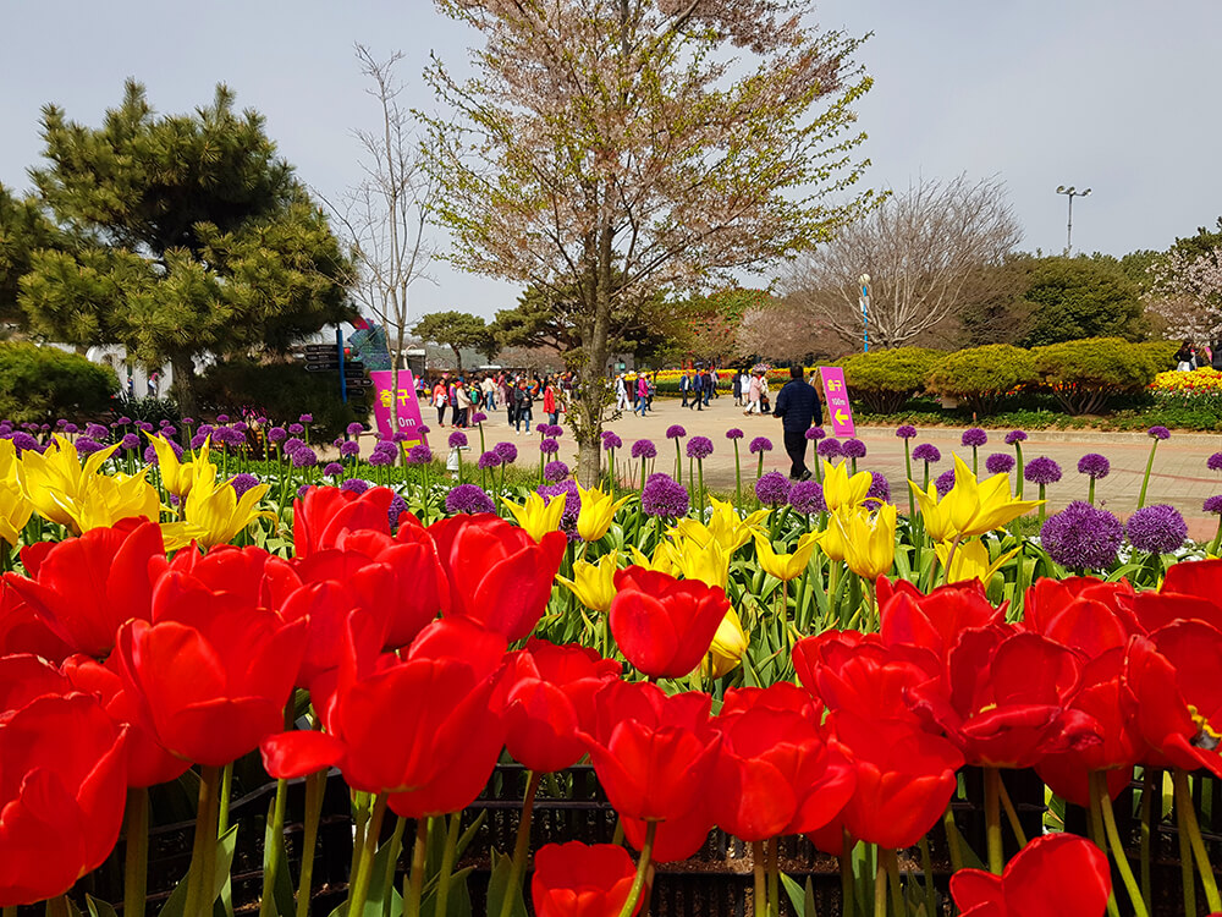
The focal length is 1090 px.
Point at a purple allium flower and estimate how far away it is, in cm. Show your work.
Pixel: (1082, 537)
Edge pixels: (1040, 533), (1123, 539)
Size in pixels = √((1123 - 1040)² + (539 - 533)²) = 83 px
Real size ≈ 10.5 cm
Distance = focal length × real size / size in pixels = 1090 × 10.5 / 83 = 137.9 cm
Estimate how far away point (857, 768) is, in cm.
83.6
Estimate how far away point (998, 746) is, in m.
0.839
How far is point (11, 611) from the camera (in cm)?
90.5
